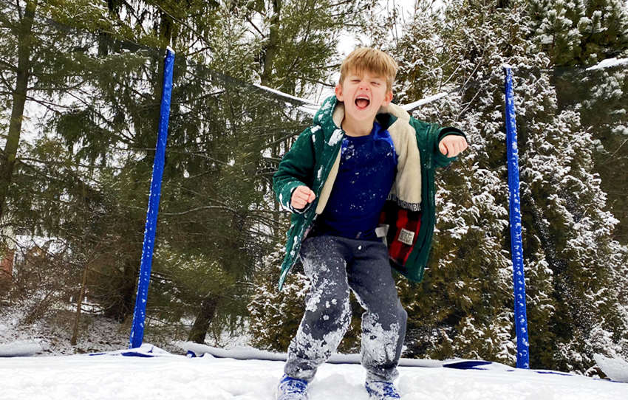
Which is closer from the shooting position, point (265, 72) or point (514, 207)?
point (514, 207)

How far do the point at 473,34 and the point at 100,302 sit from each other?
4.17 metres

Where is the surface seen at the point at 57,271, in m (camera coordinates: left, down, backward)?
(1.35, 0.37, -2.91)

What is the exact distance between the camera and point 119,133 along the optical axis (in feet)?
10.7

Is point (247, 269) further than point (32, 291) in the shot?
Yes

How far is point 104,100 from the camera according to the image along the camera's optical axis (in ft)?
10.5

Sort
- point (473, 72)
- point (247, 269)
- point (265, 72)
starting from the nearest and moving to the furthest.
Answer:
1. point (247, 269)
2. point (473, 72)
3. point (265, 72)

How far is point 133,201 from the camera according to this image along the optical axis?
3.17m

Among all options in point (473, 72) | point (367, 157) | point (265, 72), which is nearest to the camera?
point (367, 157)

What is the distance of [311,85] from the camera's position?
22.6ft

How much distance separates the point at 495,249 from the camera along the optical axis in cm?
404

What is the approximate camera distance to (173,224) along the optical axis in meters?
3.22

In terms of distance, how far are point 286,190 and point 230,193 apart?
1.85 m

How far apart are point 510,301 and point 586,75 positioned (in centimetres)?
170

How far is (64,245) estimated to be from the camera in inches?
115

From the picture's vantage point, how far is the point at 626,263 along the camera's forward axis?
3494 mm

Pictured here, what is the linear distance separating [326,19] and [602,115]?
3.58 metres

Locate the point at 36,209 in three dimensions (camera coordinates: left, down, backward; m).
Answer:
(1.43, 0.05, -2.86)

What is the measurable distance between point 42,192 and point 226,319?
125 centimetres

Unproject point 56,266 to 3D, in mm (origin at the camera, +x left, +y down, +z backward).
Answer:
(1353, 348, -2914)

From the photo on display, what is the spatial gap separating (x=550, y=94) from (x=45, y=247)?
3.53 metres

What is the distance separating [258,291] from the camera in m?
3.47
